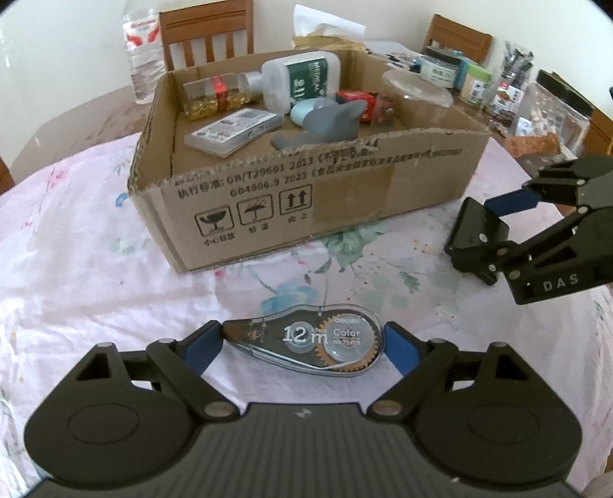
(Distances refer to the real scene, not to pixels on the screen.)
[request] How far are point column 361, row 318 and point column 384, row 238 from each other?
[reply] 82 mm
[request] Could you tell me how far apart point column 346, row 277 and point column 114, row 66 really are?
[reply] 1285 mm
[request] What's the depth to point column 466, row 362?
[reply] 79 mm
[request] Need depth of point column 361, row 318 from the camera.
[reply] 146 mm
